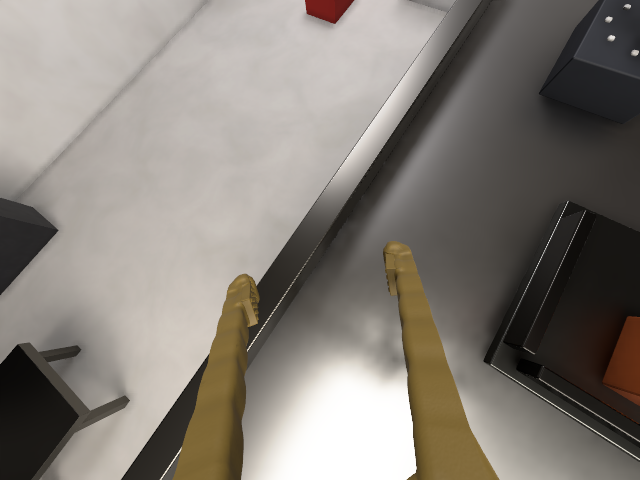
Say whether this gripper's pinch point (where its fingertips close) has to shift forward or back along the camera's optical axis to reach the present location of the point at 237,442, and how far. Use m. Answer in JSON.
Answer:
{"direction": "back", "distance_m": 0.108}

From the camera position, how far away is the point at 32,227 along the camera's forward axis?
1282 mm

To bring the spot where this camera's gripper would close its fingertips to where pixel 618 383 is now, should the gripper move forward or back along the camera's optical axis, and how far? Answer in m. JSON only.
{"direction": "forward", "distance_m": 0.019}

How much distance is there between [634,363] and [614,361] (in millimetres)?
14

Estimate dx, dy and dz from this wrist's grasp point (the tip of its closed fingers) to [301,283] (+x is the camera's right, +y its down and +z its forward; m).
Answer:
(-0.020, 0.023, 0.077)

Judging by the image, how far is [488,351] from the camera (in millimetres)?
226

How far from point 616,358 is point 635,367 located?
0.050ft

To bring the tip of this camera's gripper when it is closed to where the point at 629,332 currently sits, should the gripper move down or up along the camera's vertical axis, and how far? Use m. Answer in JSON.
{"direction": "down", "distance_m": 0.059}

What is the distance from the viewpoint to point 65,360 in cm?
118.4

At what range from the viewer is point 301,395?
0.771 feet

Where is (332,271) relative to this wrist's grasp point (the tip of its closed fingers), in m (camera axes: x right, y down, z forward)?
(0.015, 0.012, 0.092)

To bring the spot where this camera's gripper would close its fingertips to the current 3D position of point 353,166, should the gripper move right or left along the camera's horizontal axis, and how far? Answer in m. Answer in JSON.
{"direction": "right", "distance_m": 0.036}

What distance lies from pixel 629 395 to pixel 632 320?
6.6 centimetres

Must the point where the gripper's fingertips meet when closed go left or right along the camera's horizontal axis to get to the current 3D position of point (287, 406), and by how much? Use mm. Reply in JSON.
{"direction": "left", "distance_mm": 34}

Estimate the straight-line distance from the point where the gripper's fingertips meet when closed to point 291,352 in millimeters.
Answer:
128

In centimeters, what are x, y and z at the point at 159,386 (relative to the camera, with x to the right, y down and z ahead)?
(-78.9, 72.0, 110.4)

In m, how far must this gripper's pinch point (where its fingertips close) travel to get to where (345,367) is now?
0.131

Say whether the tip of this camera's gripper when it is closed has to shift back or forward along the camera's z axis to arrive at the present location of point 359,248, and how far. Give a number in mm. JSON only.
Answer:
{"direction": "forward", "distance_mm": 96}

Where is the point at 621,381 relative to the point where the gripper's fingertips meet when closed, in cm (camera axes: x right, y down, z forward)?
(25.5, 9.5, 1.8)

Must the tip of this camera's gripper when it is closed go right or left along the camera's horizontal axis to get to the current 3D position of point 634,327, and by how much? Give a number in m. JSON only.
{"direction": "right", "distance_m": 0.284}
